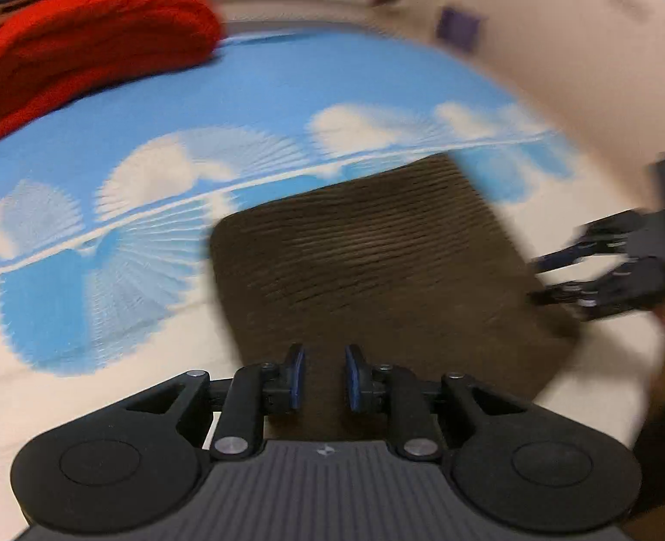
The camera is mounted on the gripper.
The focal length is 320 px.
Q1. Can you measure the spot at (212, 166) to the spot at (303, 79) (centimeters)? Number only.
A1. 34.8

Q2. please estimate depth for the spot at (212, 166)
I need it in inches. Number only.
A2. 14.2

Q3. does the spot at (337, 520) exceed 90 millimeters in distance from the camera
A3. Nope

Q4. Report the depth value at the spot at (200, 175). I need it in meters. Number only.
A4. 0.347

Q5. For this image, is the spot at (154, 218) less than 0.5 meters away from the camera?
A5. Yep

